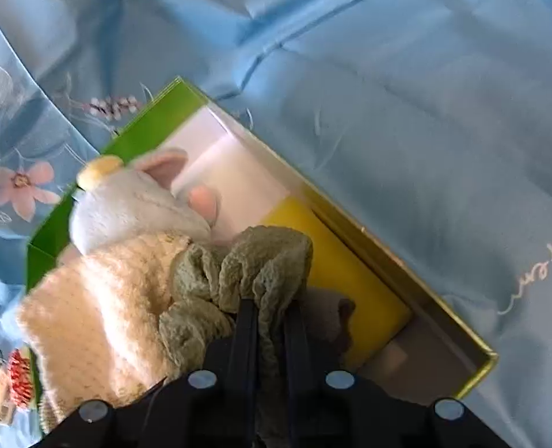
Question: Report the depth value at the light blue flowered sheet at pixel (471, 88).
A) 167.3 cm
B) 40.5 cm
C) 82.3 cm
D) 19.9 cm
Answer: D) 19.9 cm

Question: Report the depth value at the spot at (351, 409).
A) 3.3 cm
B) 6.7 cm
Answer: B) 6.7 cm

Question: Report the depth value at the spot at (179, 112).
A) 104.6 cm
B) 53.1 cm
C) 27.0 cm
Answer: C) 27.0 cm

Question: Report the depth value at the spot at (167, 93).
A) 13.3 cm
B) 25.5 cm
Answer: B) 25.5 cm

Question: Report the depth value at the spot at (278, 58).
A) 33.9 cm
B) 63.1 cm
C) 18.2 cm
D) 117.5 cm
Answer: A) 33.9 cm

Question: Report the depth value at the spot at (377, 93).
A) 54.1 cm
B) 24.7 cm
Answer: B) 24.7 cm

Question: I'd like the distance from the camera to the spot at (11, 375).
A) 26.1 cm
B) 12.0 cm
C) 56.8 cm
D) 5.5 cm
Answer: A) 26.1 cm

